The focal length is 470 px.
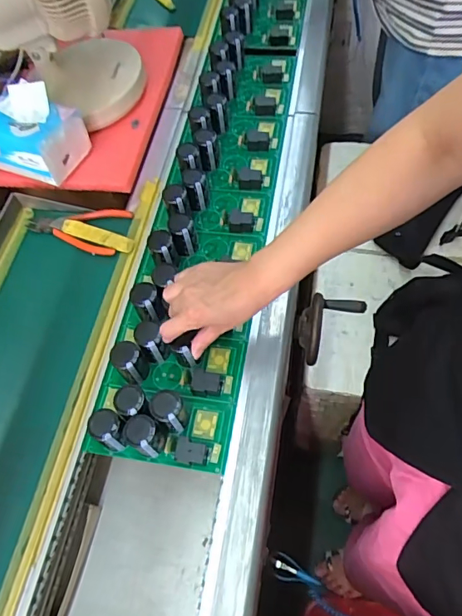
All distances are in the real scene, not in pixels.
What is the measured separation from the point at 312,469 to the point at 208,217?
2.397 feet

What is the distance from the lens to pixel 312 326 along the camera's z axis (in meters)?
0.639

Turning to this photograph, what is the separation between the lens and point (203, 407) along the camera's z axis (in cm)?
54.4

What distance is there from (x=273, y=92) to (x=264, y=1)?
0.736ft

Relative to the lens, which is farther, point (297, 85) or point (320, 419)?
point (320, 419)

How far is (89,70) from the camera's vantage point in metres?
0.715

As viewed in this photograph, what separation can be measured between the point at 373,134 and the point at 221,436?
783mm

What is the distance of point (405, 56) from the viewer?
2.638 ft

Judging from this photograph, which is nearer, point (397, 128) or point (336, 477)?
point (397, 128)

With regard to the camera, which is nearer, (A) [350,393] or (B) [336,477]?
(A) [350,393]

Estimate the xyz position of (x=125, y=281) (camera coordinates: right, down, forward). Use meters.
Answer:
(-0.139, -0.035, 0.629)

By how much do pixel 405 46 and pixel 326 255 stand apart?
55.3 cm

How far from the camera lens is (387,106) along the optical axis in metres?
0.940

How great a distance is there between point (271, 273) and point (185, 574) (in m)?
0.367

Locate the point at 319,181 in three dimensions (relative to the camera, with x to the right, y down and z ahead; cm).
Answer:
(19.0, -27.2, 101.7)

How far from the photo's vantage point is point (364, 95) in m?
1.442

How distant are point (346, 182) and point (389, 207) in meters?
0.044

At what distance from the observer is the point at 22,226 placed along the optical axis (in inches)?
26.68

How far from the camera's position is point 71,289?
24.94 inches

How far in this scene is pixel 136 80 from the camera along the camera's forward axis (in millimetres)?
711

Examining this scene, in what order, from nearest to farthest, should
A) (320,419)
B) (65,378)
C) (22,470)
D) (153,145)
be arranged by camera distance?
(22,470) → (65,378) → (153,145) → (320,419)

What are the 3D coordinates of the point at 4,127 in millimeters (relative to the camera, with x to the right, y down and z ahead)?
(-299, -238, 626)

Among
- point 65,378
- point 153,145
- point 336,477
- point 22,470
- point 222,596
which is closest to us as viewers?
point 222,596
